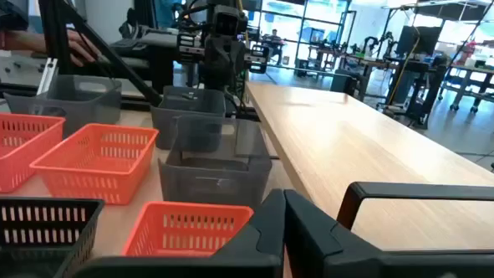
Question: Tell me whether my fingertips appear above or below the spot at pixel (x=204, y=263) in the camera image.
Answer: Above

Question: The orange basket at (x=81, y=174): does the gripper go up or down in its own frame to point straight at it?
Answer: Down

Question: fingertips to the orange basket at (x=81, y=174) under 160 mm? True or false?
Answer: False

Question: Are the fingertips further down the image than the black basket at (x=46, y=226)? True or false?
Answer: False

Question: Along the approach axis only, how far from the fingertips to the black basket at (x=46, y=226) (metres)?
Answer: 0.134 m

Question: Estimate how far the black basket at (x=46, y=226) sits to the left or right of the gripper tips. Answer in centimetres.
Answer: Left 22.9 cm

